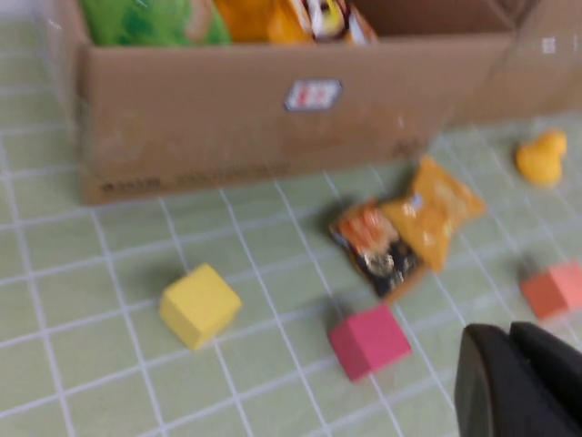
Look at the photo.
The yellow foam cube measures 4.6 centimetres across.
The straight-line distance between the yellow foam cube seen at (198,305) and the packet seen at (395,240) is 18.1 centimetres.
